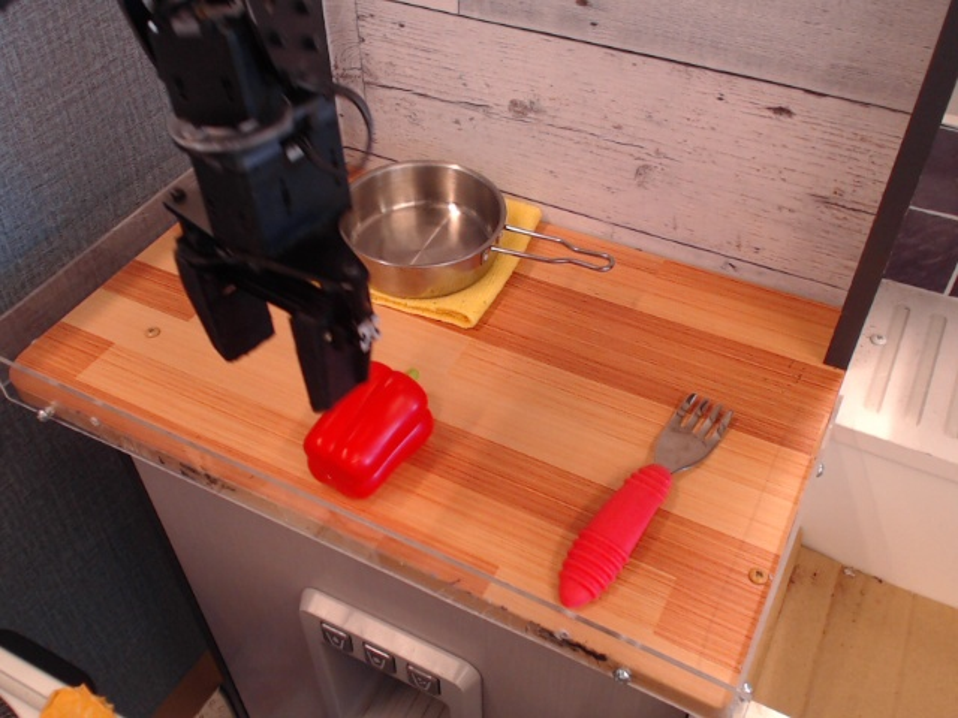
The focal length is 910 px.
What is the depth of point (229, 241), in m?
0.325
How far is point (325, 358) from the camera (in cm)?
32.5
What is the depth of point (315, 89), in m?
0.320
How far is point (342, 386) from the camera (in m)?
0.352
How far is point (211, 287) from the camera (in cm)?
35.7
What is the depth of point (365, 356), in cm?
35.1
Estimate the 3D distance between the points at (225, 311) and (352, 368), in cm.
6.0
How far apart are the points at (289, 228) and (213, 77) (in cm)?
6.0
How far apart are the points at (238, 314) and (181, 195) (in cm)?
5.3
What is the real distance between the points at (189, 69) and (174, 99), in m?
0.013
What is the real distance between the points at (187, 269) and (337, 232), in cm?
6.7
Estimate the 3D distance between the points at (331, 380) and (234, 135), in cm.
9.4
